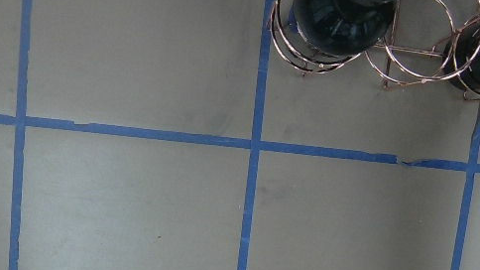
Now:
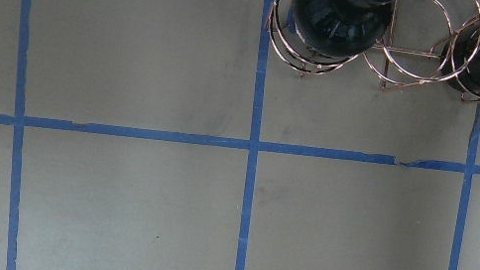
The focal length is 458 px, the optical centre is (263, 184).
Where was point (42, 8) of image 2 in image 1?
[43, 8]
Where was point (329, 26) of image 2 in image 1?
[331, 24]
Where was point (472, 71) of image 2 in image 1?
[474, 70]
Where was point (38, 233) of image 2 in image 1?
[39, 233]
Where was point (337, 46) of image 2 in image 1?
[339, 44]
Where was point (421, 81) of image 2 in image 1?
[423, 80]
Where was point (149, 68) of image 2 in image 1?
[150, 68]
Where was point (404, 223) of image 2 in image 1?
[406, 223]
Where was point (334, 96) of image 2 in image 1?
[336, 95]
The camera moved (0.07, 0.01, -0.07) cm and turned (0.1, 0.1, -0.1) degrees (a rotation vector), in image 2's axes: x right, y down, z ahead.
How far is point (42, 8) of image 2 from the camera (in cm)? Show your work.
In image 1: (43, 8)
Lens distortion: small
Corrected for the turn = (43, 8) rotated by (-0.1, -0.1, 0.1) degrees = (42, 8)
Shift in x = 42 − 42 = 0 px, too small to triangulate
Depth ≈ 45.9 cm
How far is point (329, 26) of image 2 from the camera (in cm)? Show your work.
In image 1: (331, 24)
Lens distortion: small
Corrected for the turn = (331, 24) rotated by (-0.1, -0.1, 0.1) degrees = (330, 25)
Shift in x = 330 − 329 = 1 px, too small to triangulate
Depth ≈ 30.7 cm
